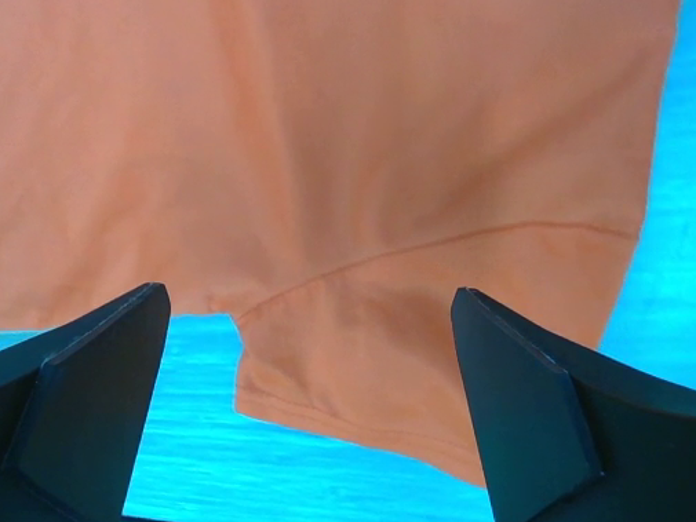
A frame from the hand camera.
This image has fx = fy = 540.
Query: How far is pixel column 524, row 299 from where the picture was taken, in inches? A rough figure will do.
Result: 9 in
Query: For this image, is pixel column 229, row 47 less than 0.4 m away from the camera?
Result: yep
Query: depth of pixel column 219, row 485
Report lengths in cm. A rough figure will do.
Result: 30 cm
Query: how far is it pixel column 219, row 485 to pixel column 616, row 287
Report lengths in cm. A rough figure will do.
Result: 23 cm
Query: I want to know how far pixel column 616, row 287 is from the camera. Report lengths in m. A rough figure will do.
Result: 0.22 m
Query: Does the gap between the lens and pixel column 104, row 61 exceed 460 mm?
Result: nope
